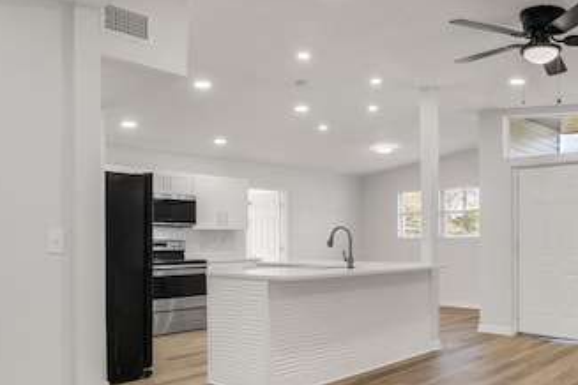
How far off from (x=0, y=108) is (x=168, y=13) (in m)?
1.17

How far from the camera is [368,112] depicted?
22.2 ft

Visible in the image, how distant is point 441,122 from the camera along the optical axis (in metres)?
7.38

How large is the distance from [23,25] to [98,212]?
1021 millimetres

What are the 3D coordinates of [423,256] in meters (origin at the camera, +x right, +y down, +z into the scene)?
(1.50, 0.72, 5.68)

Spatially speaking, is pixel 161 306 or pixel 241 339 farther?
pixel 161 306

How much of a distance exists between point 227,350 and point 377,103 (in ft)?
11.3

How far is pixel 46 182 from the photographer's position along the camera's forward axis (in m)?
3.09

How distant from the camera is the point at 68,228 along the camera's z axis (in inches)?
124

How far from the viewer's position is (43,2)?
3.15 m

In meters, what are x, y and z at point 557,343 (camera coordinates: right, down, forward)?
(3.03, 1.71, 5.46)

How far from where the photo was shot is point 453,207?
30.5ft

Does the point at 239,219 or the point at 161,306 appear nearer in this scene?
the point at 161,306

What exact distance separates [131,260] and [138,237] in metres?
0.21

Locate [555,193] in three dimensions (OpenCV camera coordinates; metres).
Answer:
(3.16, 0.00, 5.83)

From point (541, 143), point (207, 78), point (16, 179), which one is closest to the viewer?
point (16, 179)

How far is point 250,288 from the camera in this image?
4187 millimetres

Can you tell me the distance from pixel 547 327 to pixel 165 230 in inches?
217

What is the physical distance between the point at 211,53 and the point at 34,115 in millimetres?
2088

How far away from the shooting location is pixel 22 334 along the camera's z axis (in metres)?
2.96

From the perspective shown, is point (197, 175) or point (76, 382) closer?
point (76, 382)

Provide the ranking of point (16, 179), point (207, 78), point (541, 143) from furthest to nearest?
point (541, 143)
point (207, 78)
point (16, 179)

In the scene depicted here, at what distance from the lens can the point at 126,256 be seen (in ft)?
15.8
